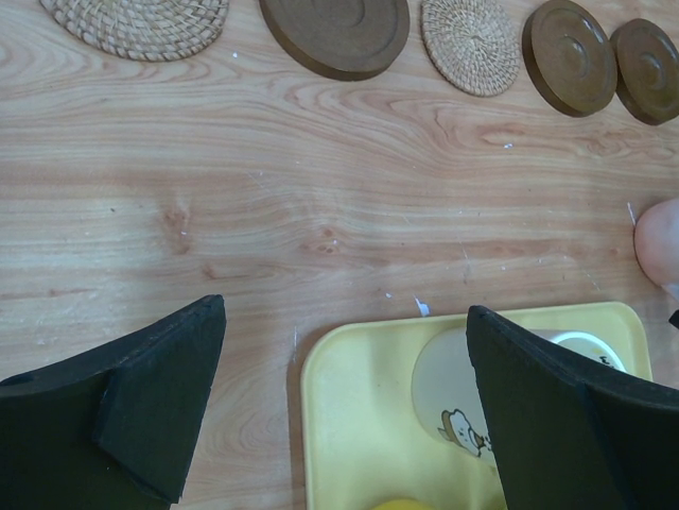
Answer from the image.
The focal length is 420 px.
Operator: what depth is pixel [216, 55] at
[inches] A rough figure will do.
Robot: Pixel [216, 55] sits about 10 inches away.
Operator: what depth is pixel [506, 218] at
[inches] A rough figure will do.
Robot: Pixel [506, 218] sits about 13 inches away.
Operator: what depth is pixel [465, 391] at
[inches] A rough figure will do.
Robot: Pixel [465, 391] sits about 9 inches away.
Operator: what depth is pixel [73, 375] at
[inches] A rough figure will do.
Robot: Pixel [73, 375] sits about 3 inches away.
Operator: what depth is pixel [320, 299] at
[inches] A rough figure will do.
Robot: Pixel [320, 299] sits about 10 inches away.
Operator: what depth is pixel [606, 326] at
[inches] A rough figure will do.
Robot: Pixel [606, 326] sits about 14 inches away.
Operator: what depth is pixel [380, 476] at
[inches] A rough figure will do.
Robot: Around 10 inches.
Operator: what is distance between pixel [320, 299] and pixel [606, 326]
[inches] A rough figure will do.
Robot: Best guess: 10 inches.
